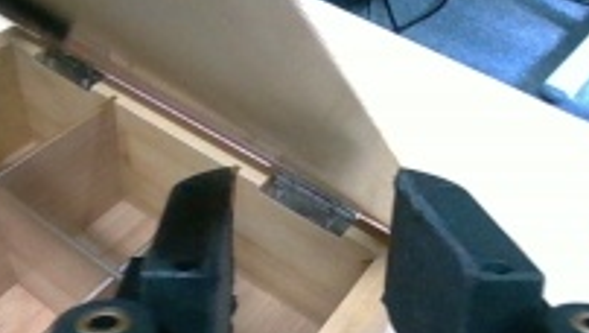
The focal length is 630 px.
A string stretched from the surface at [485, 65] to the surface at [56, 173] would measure 1.47 m.
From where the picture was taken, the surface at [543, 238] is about 0.36 m away.
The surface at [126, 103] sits 0.28 m from the camera.
